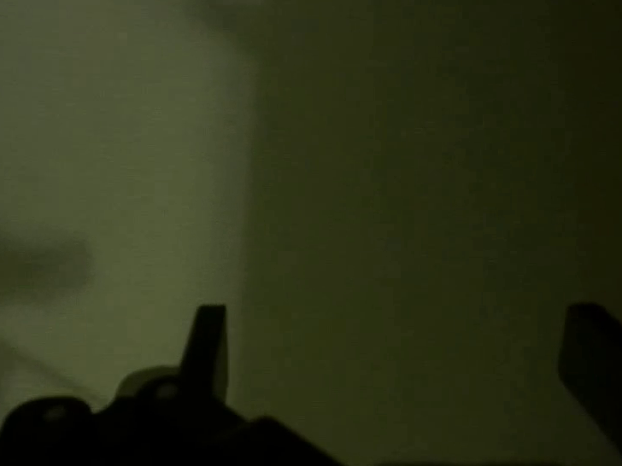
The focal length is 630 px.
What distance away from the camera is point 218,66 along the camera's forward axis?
61.3 cm

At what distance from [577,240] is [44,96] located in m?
0.540

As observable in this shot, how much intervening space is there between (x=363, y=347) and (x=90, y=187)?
29.6cm

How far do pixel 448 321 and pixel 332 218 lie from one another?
151 mm

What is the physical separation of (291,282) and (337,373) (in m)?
0.095

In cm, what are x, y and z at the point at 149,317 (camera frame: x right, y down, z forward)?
(-14.7, 7.8, 56.3)

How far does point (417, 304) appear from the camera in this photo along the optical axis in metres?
0.615

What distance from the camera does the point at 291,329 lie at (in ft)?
1.928

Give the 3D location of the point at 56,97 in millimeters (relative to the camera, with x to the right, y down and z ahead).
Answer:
(-237, -126, 577)

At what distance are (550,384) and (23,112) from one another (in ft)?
1.837

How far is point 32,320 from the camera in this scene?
53.9cm

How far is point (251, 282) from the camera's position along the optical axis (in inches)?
23.30

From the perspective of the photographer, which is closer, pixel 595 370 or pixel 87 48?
pixel 595 370

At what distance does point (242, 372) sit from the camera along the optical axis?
561 mm

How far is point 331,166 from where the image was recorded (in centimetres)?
62.0

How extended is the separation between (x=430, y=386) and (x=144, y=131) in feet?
1.197

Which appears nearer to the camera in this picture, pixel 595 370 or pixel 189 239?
pixel 595 370

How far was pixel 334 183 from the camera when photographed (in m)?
0.616

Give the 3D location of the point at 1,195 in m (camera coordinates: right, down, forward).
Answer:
(-0.279, -0.034, 0.553)

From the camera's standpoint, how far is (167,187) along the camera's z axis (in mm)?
585
